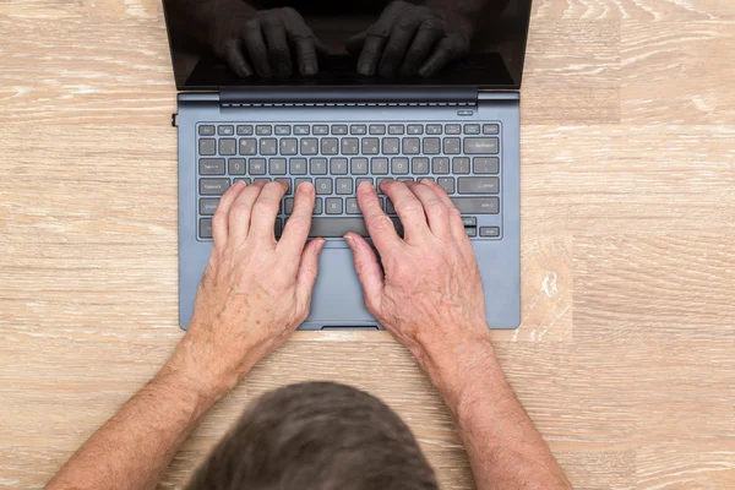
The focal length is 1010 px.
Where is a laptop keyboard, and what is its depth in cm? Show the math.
Position in the image: (353, 167)
Opposite edges: (199, 164), (500, 172)
Apparent size = √((500 - 199)² + (172 - 164)²) = 301 px
Real size ≈ 27.2 cm
Distance = focal length × real size / apparent size = 1010 × 27.2 / 301 = 91.3 cm
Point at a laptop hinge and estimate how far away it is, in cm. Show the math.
Position in the image: (349, 97)
Opposite edges: (219, 97), (477, 94)
Apparent size = √((477 - 219)² + (97 - 94)²) = 258 px
Real size ≈ 23.1 cm
Distance = focal length × real size / apparent size = 1010 × 23.1 / 258 = 90.4 cm
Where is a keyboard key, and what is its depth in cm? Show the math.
Position in the image: (477, 205)
Opposite edges: (452, 201), (499, 206)
Apparent size = √((499 - 452)² + (206 - 201)²) = 47 px
Real size ≈ 4.2 cm
Distance = focal length × real size / apparent size = 1010 × 4.2 / 47 = 90.3 cm
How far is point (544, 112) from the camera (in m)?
0.923
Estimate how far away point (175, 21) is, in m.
0.862
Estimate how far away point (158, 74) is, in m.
0.926
